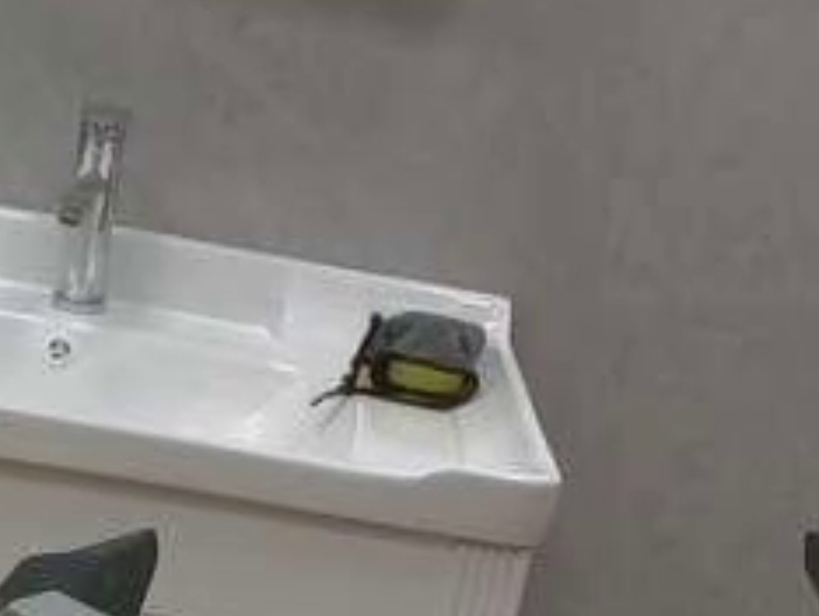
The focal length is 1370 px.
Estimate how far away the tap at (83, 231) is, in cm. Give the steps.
True span: about 19.3 cm
Endpoints: (74, 308), (100, 103)
Span in the image = sqrt((100 - 74)^2 + (308 - 103)^2) = 207 px
Depth = focal length * true span / span in the image = 1370 * 19.3 / 207 = 127.7 cm
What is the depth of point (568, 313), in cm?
135.8
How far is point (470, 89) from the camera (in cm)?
132.0
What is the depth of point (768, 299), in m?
1.360
